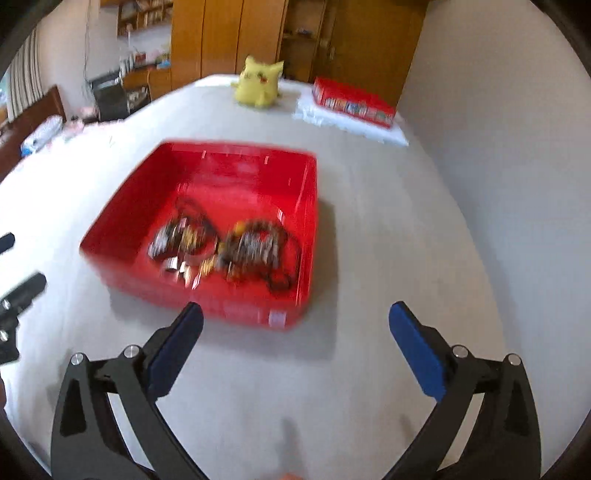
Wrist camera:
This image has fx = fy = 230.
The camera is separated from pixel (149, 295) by 19 centimeters.
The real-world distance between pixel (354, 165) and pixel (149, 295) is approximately 42 centimeters.
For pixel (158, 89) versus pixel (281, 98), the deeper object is pixel (158, 89).
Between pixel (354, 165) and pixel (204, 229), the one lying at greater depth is pixel (354, 165).
